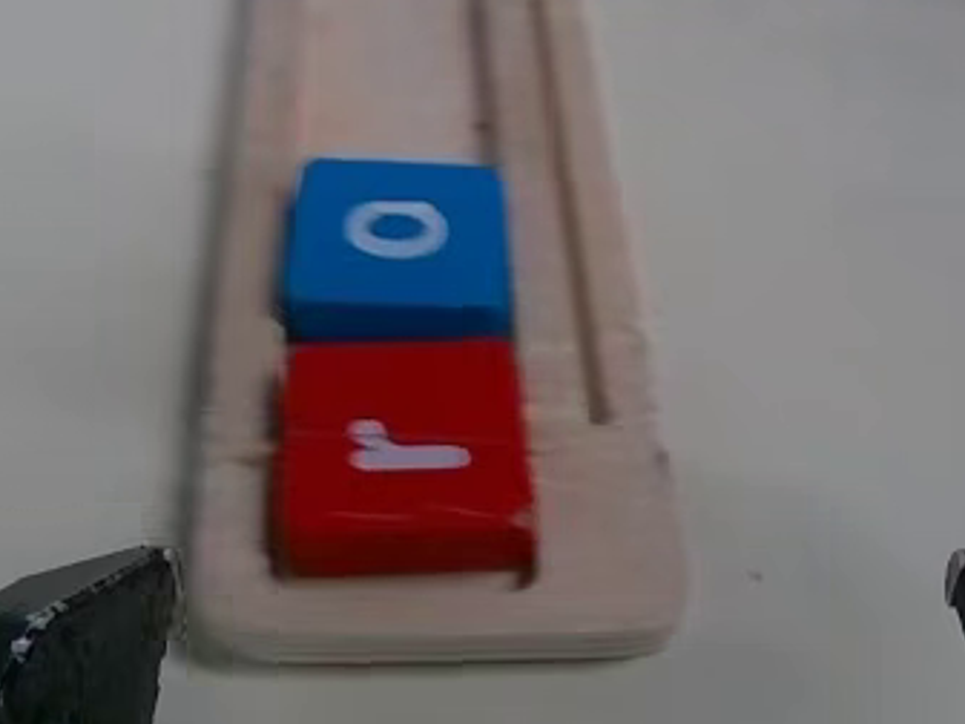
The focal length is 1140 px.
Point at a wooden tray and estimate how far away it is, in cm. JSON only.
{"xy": [420, 30], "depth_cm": 20.8}
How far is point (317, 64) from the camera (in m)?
0.20
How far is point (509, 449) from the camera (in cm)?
13.9
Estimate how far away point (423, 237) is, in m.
0.16
